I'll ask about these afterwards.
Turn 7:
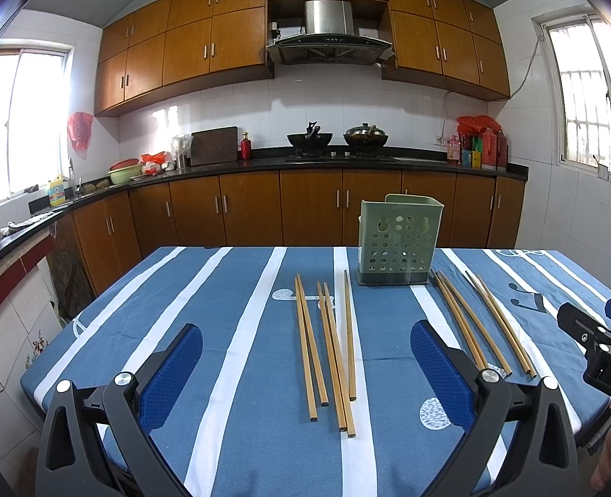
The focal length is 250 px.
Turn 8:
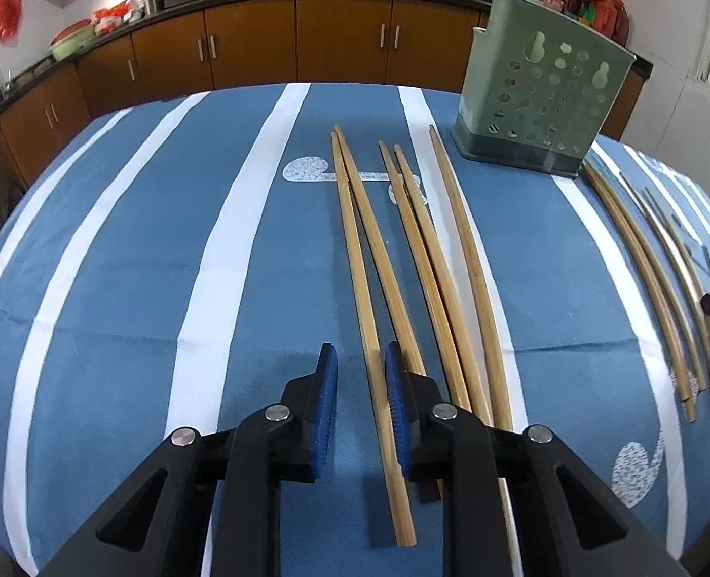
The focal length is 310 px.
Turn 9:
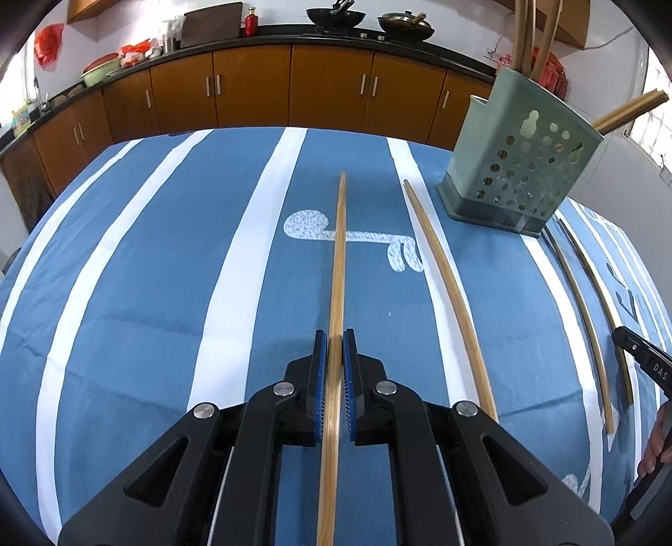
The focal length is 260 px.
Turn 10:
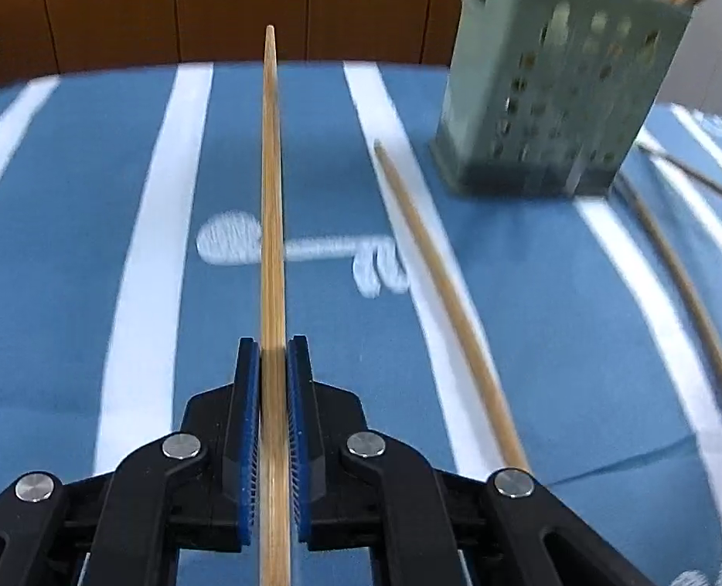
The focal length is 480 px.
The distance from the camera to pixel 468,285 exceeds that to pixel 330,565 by 87mm.
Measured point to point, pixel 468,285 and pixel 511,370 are 48mm apart.
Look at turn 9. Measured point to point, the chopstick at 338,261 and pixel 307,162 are 135mm apart.
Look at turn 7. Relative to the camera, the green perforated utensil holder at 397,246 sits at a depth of 382mm.
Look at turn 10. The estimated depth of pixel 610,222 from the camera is 279mm.
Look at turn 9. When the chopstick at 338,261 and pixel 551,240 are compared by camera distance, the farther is pixel 551,240.
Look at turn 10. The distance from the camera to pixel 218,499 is 67mm.
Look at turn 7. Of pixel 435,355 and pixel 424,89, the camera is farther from pixel 424,89.
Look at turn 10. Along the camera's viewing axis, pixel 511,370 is 201mm out.
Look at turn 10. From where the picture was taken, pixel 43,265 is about 193mm away.
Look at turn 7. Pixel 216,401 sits 205mm from the camera.
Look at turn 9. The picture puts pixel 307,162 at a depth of 242mm.
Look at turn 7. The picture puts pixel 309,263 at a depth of 495mm.
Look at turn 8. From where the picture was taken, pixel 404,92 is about 306mm away.
